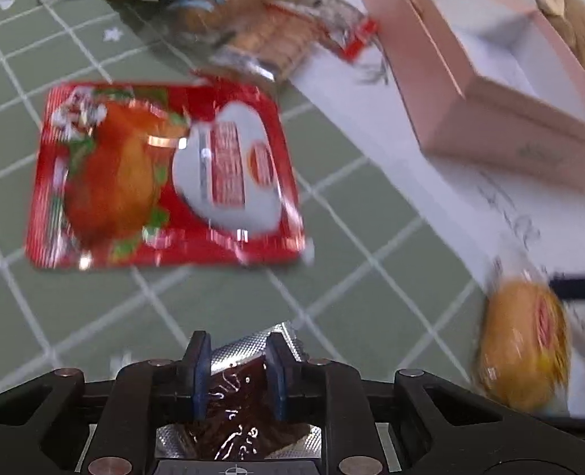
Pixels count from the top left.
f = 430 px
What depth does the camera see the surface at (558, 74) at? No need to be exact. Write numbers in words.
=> Thirty-four centimetres.
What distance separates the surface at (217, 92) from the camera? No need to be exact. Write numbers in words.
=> Twenty centimetres.
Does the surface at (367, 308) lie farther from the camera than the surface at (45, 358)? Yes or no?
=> Yes.
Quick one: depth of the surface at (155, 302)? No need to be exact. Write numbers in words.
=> Sixteen centimetres.
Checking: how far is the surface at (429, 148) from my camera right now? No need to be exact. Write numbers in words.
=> Twenty-six centimetres.
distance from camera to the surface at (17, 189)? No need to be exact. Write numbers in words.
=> Sixteen centimetres.
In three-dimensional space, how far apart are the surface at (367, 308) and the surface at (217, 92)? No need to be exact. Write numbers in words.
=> Thirteen centimetres.
